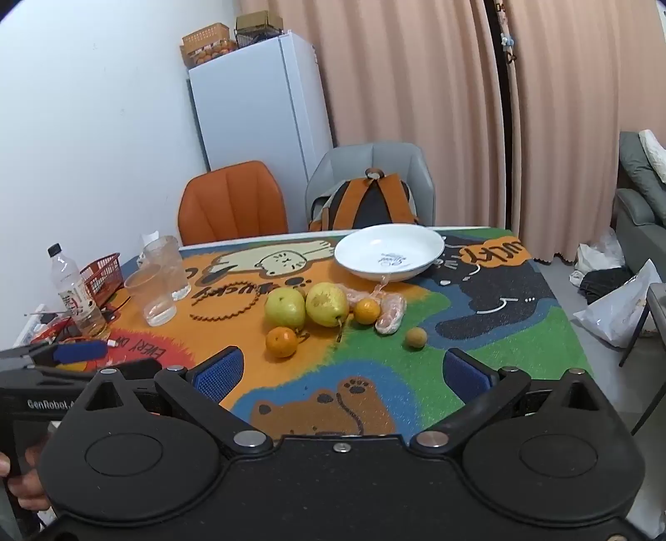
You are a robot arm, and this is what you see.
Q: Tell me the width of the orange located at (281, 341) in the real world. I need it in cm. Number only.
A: 4.3
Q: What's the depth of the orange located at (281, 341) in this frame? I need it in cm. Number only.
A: 39.7
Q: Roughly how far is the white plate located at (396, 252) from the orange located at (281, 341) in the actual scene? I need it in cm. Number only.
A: 31.6
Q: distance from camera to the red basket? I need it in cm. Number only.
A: 66.0
